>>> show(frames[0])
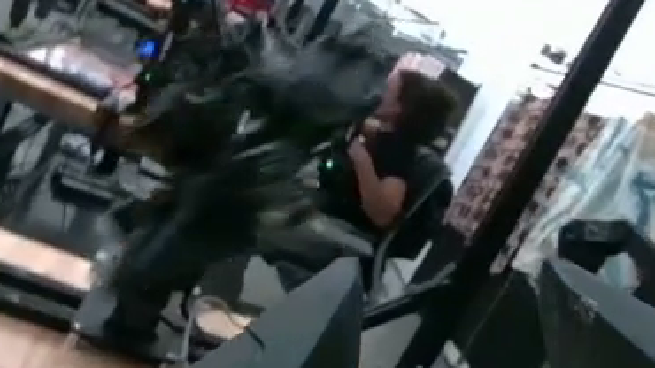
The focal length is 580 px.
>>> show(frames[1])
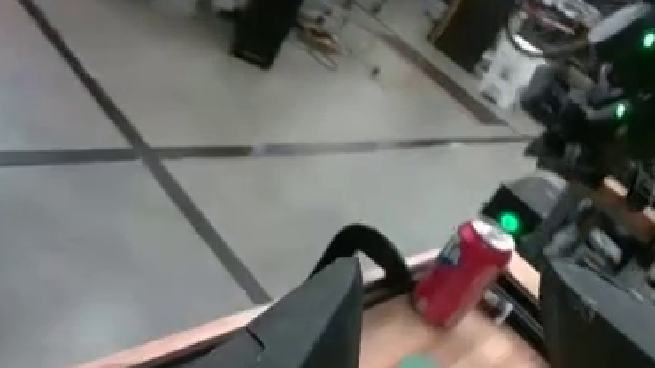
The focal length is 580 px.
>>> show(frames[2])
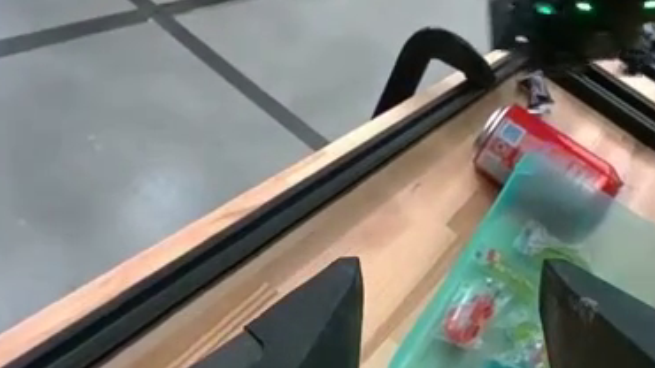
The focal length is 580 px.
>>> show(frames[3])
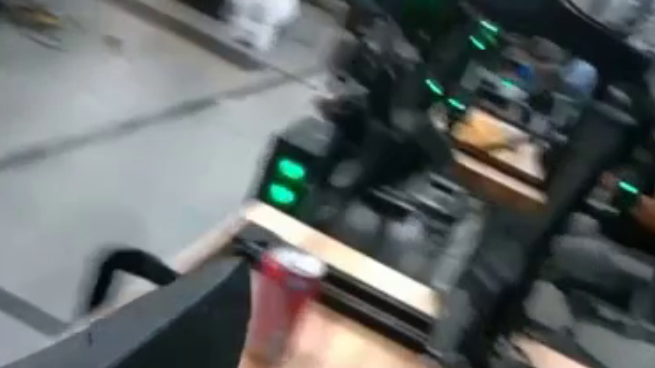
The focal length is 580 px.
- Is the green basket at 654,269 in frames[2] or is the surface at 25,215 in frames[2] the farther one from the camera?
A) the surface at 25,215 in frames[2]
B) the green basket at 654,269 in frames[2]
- A)
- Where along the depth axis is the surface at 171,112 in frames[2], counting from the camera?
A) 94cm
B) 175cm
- B)
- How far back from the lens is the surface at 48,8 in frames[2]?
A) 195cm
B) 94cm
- A)
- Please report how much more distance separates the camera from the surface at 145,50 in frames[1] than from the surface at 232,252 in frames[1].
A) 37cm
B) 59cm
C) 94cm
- C)
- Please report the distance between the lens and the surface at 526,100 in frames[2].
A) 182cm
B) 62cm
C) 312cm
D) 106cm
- B)
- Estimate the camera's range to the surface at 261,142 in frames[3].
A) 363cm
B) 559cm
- A)
